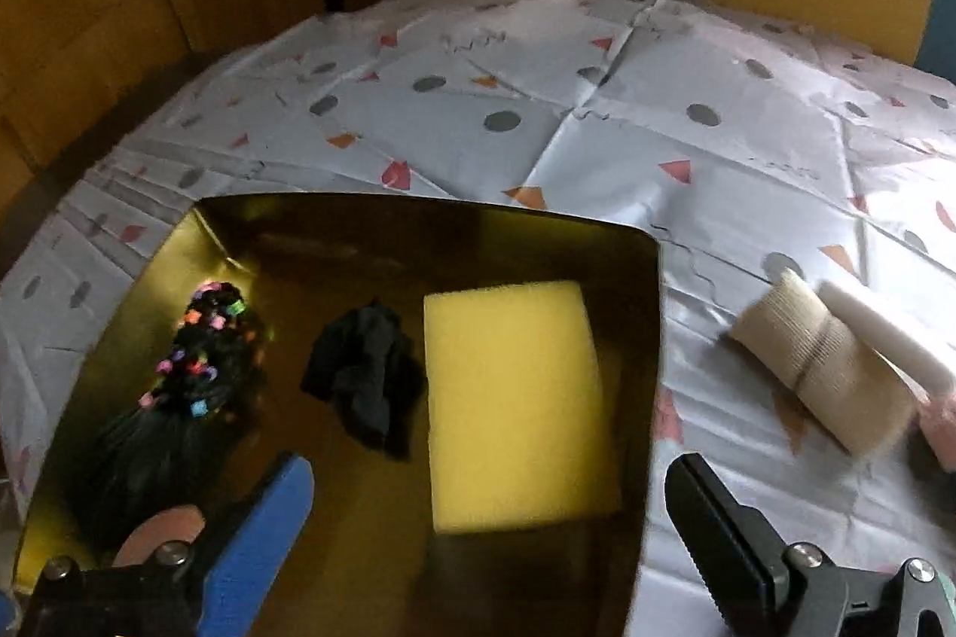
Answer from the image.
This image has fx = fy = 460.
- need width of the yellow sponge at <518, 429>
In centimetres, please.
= 6.6
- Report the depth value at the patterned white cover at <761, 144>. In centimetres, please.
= 31.3
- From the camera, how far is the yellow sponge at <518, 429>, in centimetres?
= 16.6
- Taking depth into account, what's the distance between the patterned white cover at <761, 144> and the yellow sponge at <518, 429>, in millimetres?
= 320
